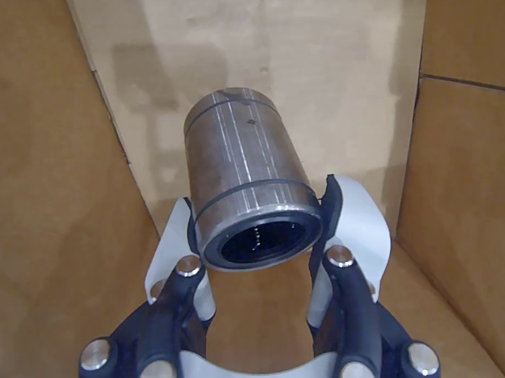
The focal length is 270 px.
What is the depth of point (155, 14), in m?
0.151
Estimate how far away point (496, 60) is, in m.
0.122
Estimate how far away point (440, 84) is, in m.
0.165
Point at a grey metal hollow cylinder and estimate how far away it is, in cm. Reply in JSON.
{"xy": [254, 203], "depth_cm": 9.8}
